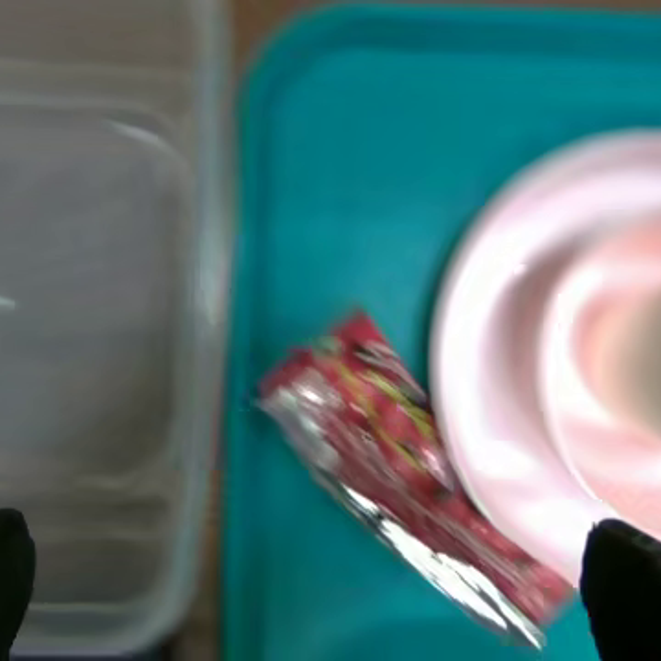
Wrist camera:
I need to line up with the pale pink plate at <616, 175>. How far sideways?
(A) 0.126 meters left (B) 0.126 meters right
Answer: (B)
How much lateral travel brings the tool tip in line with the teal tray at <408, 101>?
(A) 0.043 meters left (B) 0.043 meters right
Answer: (B)
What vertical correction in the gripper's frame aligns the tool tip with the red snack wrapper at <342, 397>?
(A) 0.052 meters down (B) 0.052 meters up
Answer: (A)
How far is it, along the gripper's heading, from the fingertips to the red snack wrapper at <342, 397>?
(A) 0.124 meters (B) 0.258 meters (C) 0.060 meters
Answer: (A)
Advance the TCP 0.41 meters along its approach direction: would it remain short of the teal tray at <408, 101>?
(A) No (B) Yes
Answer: (A)
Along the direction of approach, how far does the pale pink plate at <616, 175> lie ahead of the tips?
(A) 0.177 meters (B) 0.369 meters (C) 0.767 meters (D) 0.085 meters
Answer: (A)
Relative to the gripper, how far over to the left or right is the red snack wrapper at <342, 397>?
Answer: 0.013 meters right.
